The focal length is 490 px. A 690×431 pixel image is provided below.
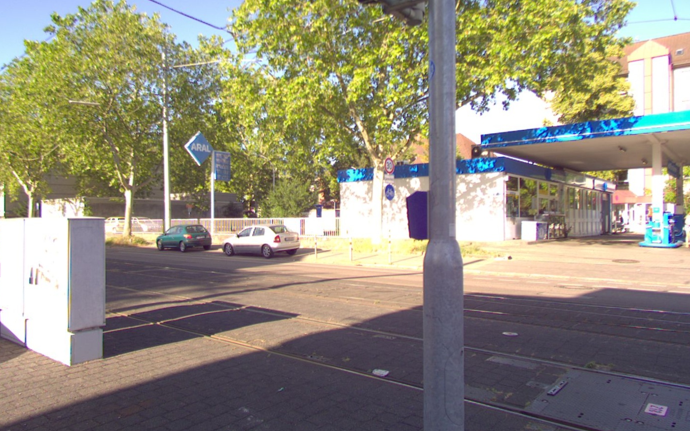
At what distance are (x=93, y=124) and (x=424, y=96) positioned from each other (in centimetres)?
3859

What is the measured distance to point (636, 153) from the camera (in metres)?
26.6

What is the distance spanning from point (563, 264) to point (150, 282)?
1247 centimetres

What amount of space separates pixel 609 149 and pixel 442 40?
85.9 feet

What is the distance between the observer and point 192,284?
10.6m

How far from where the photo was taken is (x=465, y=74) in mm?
1903

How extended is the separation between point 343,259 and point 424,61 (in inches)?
705

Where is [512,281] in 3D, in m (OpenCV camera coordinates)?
(4.11, 1.59, 12.50)

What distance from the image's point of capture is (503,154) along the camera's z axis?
25529mm

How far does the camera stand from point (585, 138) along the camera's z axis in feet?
69.5

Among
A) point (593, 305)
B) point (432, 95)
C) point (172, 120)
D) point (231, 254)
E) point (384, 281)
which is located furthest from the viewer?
point (172, 120)

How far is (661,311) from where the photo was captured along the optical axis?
7.43m

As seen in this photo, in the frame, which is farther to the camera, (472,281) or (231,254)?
(231,254)

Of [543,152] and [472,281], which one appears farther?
[543,152]

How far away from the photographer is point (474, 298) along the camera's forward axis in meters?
8.86

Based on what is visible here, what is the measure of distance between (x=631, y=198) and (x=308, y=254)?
40389mm

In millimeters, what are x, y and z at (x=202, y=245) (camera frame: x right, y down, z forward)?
(-7529, 1565, 25510)

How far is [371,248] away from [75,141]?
2471 centimetres

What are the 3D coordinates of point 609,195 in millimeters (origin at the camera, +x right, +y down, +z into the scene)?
(21774, -1642, 42386)

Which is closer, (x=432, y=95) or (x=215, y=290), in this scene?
(x=432, y=95)

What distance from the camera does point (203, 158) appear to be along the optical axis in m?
30.3

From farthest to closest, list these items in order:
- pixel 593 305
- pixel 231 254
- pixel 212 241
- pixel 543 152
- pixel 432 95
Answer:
pixel 212 241, pixel 543 152, pixel 231 254, pixel 593 305, pixel 432 95

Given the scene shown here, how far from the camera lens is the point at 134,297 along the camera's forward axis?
875cm
